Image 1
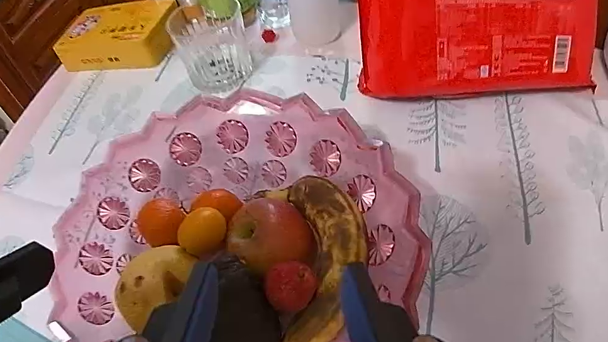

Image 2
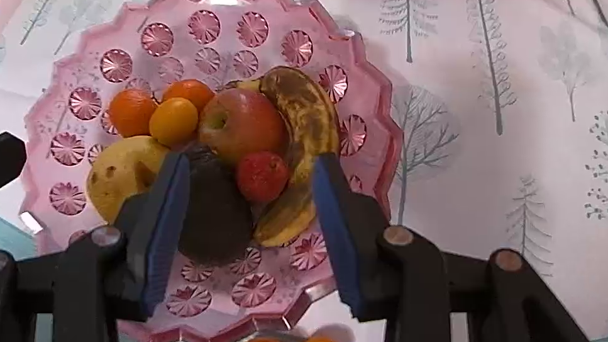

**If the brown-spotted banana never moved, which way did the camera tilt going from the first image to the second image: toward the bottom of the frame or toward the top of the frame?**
toward the bottom of the frame

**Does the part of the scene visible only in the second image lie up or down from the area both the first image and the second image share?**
down

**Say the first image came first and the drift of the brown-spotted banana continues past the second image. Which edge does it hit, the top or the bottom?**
the top

